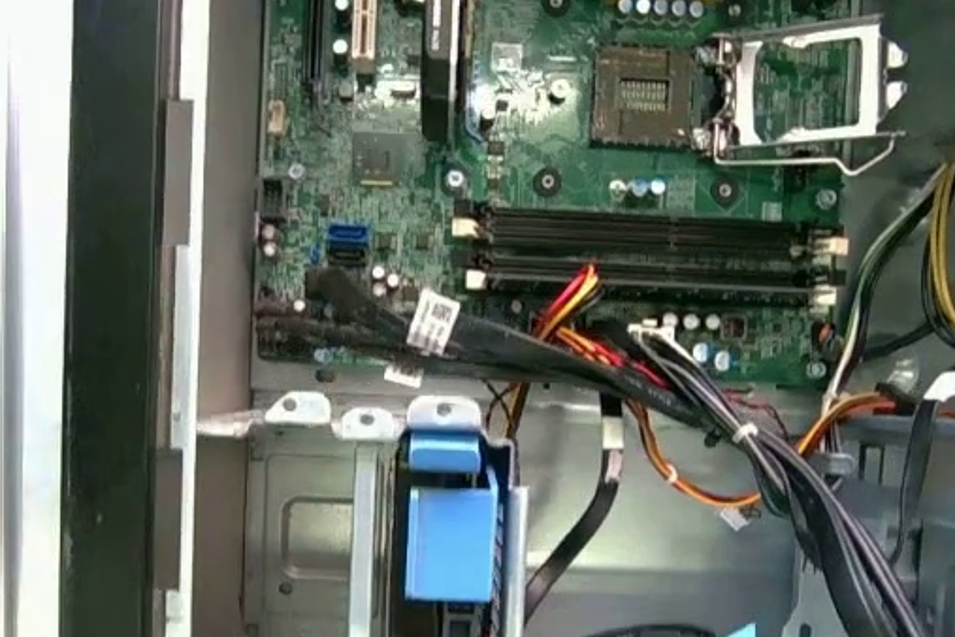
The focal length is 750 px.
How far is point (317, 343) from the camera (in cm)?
29.8
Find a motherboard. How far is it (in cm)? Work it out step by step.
Location: (486, 129)
Edges: (261, 152), (841, 174)
Span in the image = √((841 − 261)² + (174 − 152)²) = 580 px
Physical span ≈ 24.3 cm
Distance = focal length × physical span ÷ span in the image = 750 × 24.3 ÷ 580 = 31.4 cm
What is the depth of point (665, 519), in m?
0.336
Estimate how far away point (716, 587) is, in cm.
33.8
